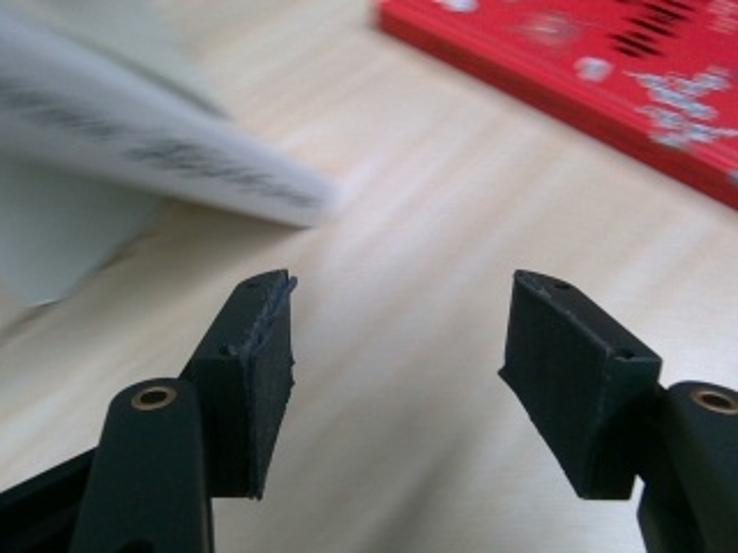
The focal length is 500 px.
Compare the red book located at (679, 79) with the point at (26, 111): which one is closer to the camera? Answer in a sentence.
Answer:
Between the red book located at (679, 79) and the point at (26, 111), the one more in the foreground is the point at (26, 111).
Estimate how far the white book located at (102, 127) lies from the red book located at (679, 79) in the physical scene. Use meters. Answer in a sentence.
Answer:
The segment joining the red book located at (679, 79) and the white book located at (102, 127) has a length of 0.184m.
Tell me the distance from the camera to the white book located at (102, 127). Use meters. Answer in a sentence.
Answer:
The photo places the white book located at (102, 127) at a depth of 0.078m.
